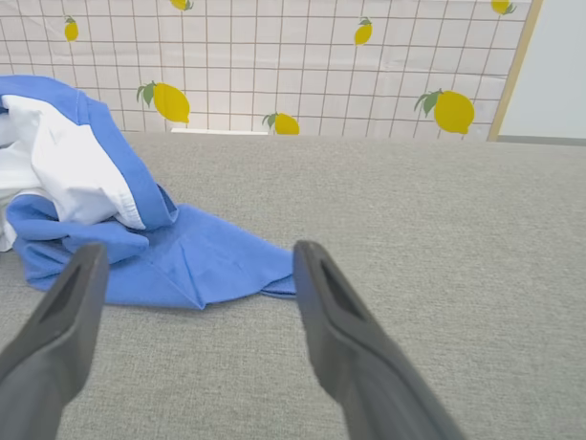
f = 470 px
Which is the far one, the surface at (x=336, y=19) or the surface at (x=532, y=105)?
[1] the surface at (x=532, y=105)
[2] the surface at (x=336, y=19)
1
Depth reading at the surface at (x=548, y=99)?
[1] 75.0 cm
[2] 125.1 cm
2
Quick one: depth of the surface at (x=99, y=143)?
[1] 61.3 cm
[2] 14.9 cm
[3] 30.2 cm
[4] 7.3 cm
3
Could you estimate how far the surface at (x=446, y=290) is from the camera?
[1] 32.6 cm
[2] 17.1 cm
1
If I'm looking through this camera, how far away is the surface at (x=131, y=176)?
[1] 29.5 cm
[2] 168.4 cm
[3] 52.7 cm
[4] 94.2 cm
1
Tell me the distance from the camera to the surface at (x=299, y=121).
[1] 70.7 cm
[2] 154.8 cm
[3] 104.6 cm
3
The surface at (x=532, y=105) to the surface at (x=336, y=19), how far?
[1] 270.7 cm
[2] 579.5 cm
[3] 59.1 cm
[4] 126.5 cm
3
